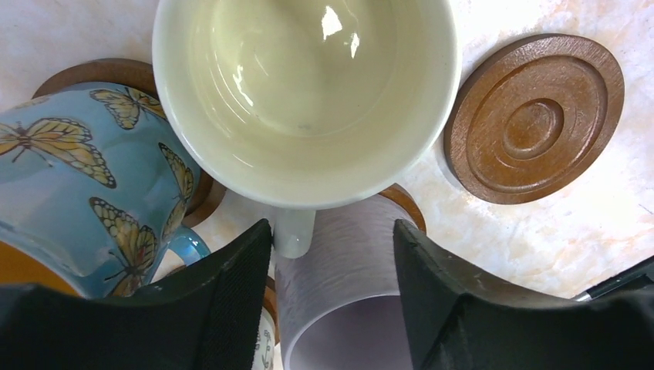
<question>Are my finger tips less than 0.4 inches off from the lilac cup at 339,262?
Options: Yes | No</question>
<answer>No</answer>
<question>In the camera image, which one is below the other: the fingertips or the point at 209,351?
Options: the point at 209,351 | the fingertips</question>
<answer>the point at 209,351</answer>
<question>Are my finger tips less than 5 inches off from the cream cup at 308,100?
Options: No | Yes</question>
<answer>Yes</answer>
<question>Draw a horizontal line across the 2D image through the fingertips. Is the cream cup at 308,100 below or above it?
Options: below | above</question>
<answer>above</answer>
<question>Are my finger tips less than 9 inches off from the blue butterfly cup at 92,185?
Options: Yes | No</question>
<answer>Yes</answer>
